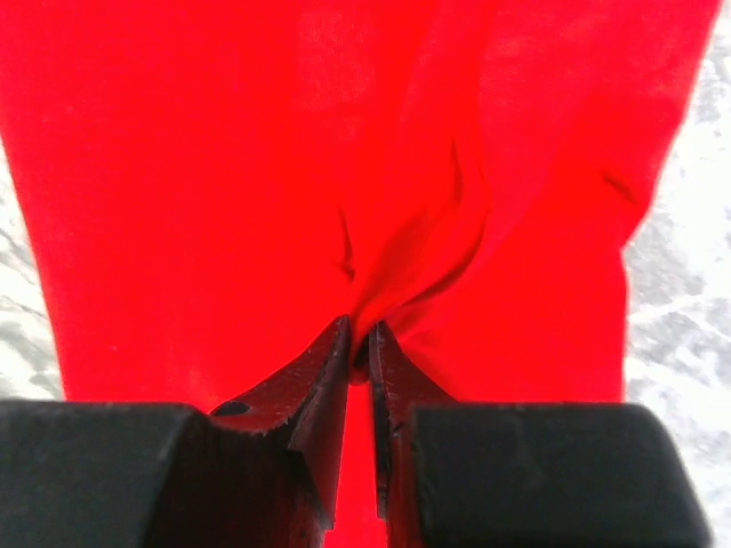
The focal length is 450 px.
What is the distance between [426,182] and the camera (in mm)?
151

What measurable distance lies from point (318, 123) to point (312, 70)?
0.64 inches

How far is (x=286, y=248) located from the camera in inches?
6.30

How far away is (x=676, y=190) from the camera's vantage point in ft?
0.600

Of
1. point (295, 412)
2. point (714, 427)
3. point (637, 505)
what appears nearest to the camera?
point (637, 505)

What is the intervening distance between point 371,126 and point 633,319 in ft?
0.485

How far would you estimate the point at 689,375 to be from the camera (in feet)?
0.717

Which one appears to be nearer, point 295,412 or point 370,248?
point 295,412

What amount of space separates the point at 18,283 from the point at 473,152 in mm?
169

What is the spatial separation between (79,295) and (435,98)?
5.39 inches

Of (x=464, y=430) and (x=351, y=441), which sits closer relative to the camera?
(x=464, y=430)

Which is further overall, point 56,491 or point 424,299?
point 424,299

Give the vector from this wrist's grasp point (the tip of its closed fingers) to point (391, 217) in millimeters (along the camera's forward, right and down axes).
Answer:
(4, 11, -37)

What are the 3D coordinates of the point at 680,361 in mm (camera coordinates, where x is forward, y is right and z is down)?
(215, 148, 43)

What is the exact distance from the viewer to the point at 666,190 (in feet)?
0.597

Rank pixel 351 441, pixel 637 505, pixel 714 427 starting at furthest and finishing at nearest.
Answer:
pixel 714 427 → pixel 351 441 → pixel 637 505

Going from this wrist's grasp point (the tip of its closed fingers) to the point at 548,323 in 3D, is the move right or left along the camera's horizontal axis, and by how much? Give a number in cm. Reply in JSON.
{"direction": "right", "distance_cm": 7.5}

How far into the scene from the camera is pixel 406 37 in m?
0.139

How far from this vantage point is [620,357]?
0.627 feet

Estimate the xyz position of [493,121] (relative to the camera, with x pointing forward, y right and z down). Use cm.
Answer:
(14.8, 4.0, -5.0)

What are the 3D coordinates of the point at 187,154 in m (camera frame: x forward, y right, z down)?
(0.146, -0.061, -0.038)

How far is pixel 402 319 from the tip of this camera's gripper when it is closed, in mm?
22

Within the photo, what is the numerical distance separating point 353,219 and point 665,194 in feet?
0.428

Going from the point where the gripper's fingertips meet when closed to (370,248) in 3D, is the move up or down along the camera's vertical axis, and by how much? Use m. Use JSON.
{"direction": "up", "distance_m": 0.027}

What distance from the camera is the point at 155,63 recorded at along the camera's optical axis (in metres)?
0.135

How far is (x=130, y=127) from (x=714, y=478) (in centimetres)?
32.9

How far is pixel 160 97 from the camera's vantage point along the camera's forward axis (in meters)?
0.139
